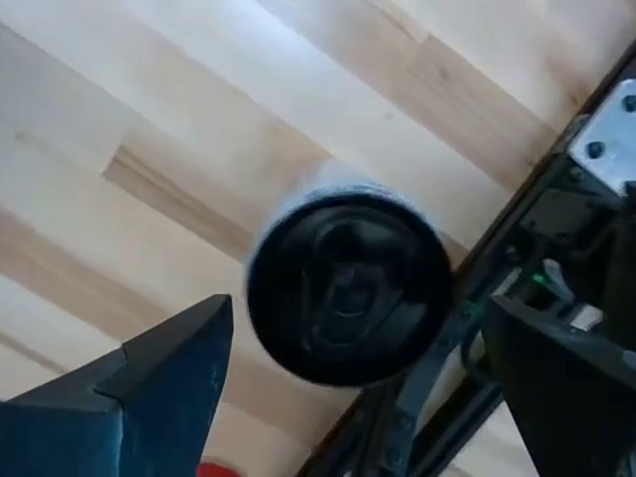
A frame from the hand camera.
### What's the depth of the surface at (374, 313) in this frame? No need to be exact. Spell it out.
Eleven centimetres.

### Using depth, how far is the surface at (301, 424) from the surface at (273, 240)? No need to be exact. Spell it out.
Twenty-three centimetres.

### Distance of the surface at (273, 240) from camera < 5 centimetres? Yes or no?
No.

### depth of the surface at (316, 329)
No need to be exact. Spell it out.
Twelve centimetres.

